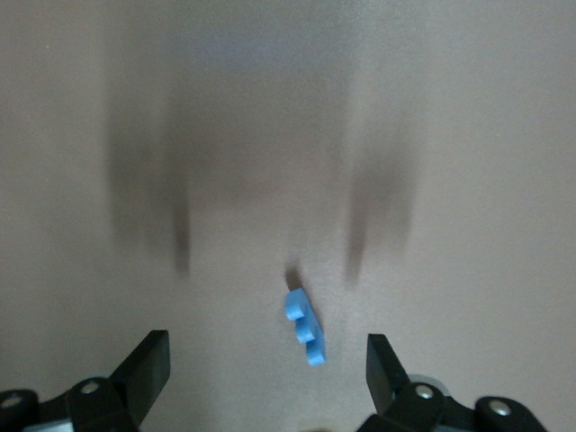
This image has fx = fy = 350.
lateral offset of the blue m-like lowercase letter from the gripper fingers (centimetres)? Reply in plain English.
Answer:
The side offset from the fingertips to the blue m-like lowercase letter works out to 1.7 centimeters to the right.
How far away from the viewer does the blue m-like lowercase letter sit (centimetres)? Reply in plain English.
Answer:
The range from the camera to the blue m-like lowercase letter is 17.5 centimeters.
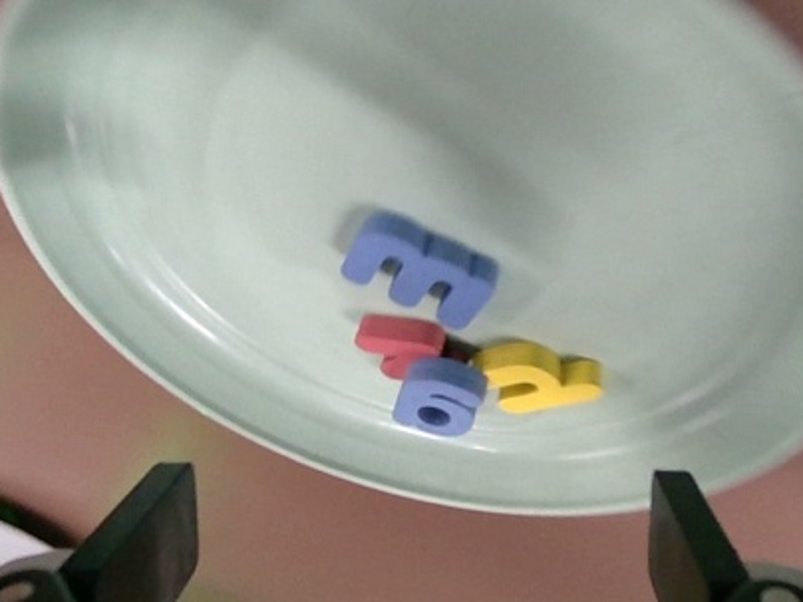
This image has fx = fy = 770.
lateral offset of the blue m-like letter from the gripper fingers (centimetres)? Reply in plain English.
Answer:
The side offset from the fingertips to the blue m-like letter works out to 0.4 centimeters to the left.
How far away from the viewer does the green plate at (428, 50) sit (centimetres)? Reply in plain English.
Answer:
The range from the camera to the green plate is 15.2 centimeters.
